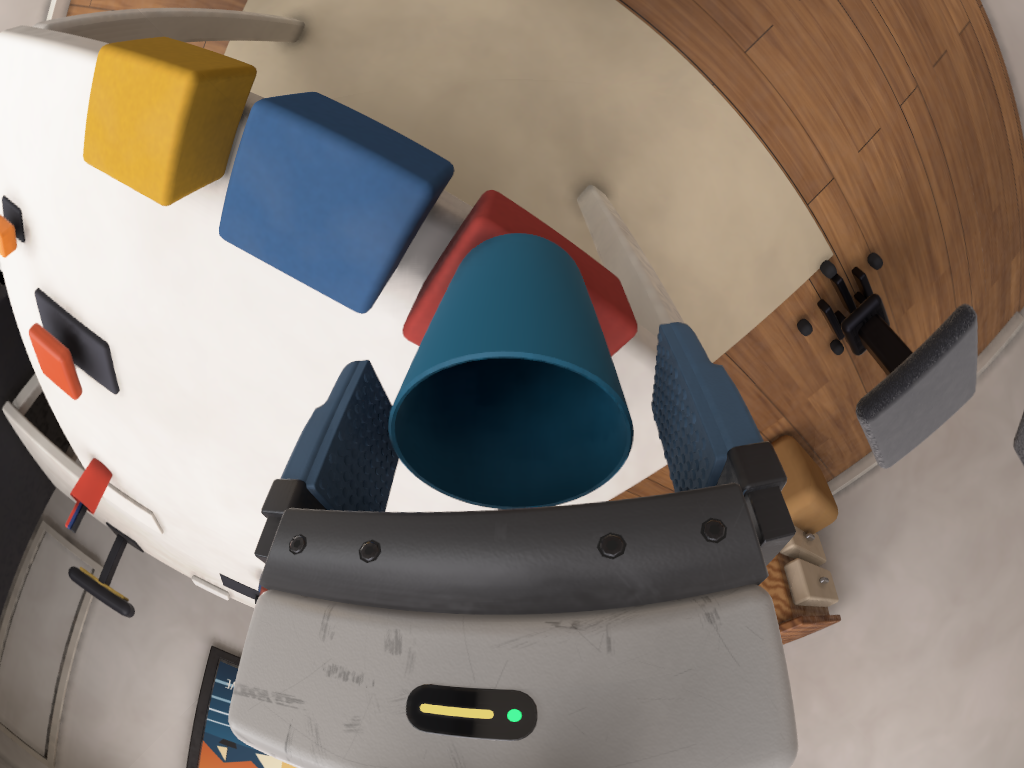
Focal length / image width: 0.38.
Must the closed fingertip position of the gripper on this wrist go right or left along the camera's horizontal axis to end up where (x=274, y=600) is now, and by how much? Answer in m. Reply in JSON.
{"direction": "left", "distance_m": 0.047}

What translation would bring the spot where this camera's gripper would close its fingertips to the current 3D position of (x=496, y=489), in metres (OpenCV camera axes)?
(-0.007, 0.038, 0.004)

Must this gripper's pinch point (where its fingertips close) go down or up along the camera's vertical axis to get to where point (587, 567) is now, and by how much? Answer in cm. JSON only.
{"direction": "down", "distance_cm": 2.9}

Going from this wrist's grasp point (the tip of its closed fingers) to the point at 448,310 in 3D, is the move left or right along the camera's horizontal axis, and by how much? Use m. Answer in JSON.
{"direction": "left", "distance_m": 0.021}

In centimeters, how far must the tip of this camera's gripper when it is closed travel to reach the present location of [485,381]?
4.1

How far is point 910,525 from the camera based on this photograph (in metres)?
1.177

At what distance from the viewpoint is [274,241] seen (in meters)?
0.156

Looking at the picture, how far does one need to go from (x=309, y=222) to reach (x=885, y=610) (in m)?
2.559

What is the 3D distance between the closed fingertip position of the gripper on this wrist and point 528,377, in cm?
4.4

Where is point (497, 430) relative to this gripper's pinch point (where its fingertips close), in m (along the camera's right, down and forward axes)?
(-0.007, 0.018, 0.023)

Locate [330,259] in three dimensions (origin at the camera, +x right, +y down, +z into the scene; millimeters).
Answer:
(-86, -59, 164)

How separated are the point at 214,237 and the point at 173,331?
5.22 inches

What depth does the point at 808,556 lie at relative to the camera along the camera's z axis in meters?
1.310

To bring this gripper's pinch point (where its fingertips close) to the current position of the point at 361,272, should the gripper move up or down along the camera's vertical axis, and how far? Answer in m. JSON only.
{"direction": "up", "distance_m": 0.053}

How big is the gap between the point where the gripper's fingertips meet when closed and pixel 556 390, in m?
0.036

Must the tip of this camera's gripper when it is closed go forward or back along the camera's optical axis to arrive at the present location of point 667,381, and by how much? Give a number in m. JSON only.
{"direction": "back", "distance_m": 0.023}

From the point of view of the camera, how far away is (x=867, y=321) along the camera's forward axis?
82.2 centimetres

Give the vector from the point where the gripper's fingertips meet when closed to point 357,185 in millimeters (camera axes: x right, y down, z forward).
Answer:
(-67, -84, 9)

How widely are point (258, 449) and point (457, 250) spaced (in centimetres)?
37.3

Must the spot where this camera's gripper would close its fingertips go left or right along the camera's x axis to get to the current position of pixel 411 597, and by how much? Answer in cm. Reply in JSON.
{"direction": "left", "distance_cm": 1.8}
